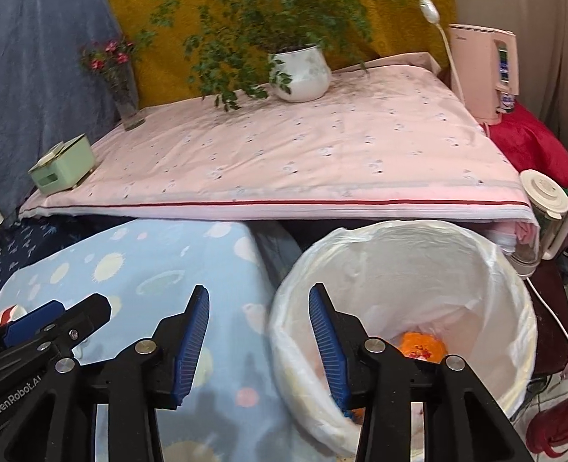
- the surface at 357,55 vs the surface at 488,302 nearer camera: surface at 488,302
- farther from viewpoint the surface at 364,231 vs the surface at 200,408: surface at 364,231
- proximity winner the surface at 384,240 vs the surface at 422,392: surface at 422,392
- sensor-to-surface at 171,192 distance (inches): 16.9
